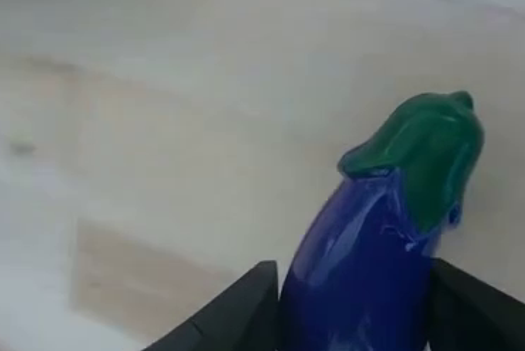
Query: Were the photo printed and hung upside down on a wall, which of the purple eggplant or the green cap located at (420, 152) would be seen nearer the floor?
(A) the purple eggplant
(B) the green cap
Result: (B) the green cap
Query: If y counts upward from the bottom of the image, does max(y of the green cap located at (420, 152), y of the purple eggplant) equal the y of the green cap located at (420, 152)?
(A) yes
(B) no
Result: (A) yes
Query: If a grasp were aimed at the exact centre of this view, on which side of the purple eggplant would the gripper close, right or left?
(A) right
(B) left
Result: (B) left
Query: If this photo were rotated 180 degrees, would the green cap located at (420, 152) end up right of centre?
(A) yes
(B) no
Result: (B) no
